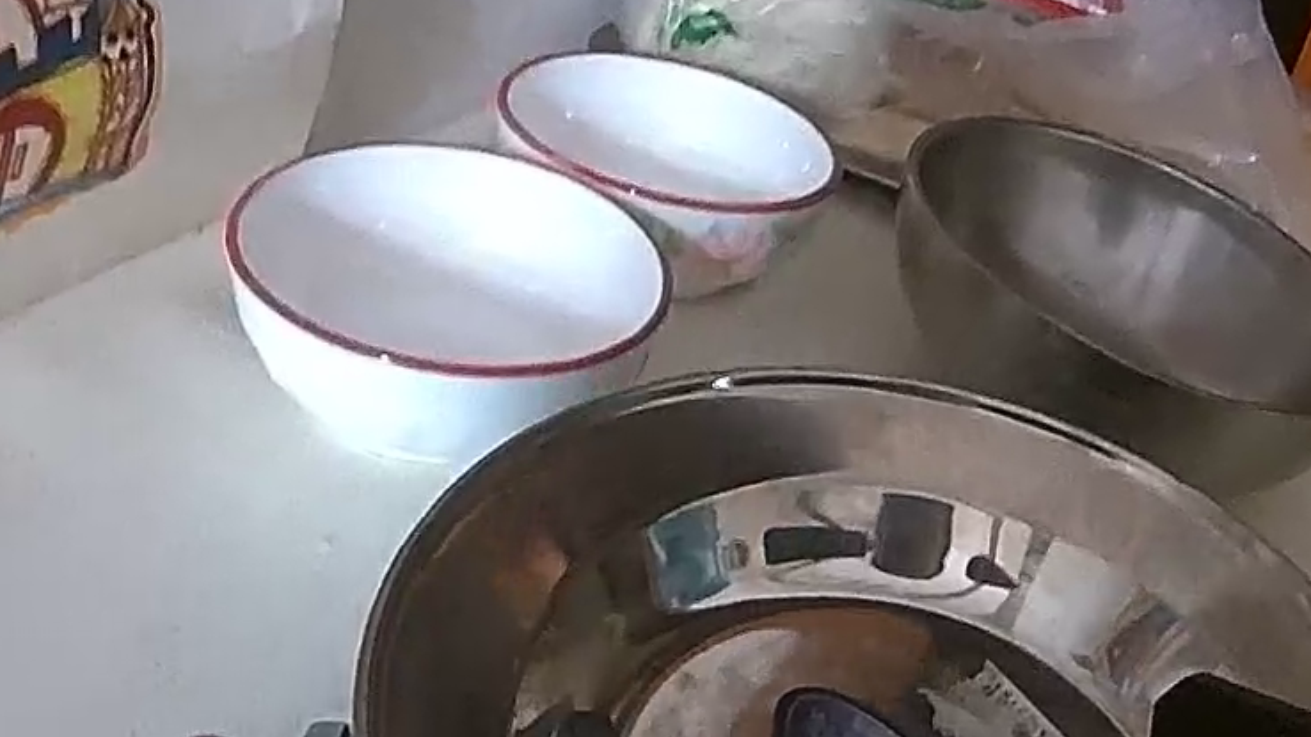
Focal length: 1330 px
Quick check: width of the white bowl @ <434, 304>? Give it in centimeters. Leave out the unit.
8.5
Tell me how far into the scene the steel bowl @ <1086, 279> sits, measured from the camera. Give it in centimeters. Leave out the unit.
30.9
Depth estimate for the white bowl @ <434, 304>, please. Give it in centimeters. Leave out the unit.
29.5
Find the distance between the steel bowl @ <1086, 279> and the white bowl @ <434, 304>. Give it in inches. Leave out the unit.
6.5
